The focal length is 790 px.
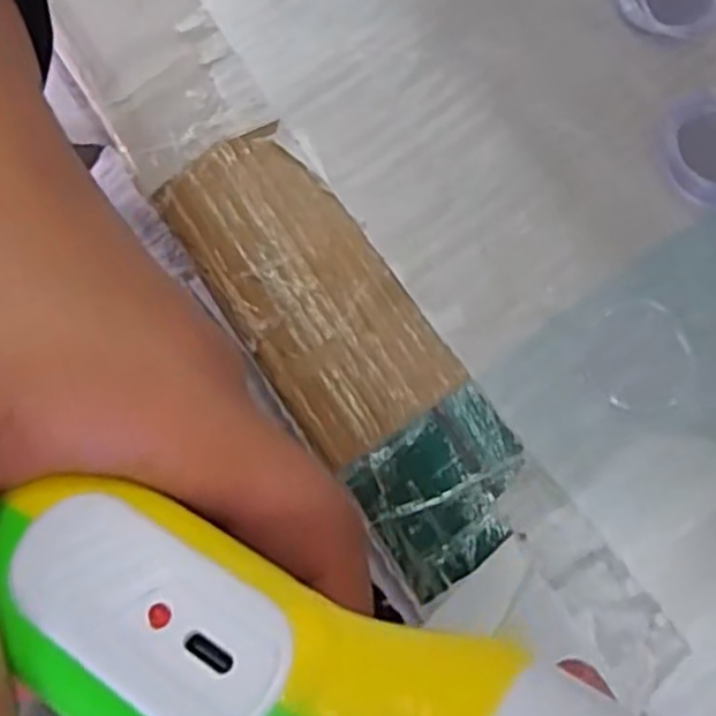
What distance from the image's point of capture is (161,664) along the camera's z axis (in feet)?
0.378

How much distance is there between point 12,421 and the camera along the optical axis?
4.98 inches

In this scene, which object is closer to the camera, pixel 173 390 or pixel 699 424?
pixel 173 390

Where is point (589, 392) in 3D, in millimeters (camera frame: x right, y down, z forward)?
(95, 12, 325)

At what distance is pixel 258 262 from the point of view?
341 mm

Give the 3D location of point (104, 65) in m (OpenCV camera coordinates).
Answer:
(-0.118, -0.137, 0.352)

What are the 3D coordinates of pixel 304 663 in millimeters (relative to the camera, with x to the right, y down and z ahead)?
(-7, 39, 113)

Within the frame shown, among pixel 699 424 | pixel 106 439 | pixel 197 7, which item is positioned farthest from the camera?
pixel 197 7

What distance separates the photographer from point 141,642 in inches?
4.61

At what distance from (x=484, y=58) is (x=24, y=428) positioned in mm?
280

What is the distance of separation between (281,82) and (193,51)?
0.149ft

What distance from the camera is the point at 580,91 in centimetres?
33.1

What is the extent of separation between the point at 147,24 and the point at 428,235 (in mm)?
166

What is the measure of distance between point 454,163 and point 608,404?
0.393 ft

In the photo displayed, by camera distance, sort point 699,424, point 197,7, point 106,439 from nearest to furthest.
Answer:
point 106,439 → point 699,424 → point 197,7

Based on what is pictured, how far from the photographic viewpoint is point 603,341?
325 millimetres

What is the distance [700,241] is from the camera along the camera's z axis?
321 millimetres

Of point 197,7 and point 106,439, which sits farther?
point 197,7

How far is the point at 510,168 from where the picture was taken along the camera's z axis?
333 mm

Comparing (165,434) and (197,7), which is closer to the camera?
(165,434)

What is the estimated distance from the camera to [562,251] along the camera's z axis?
328 mm

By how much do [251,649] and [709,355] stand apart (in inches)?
10.27
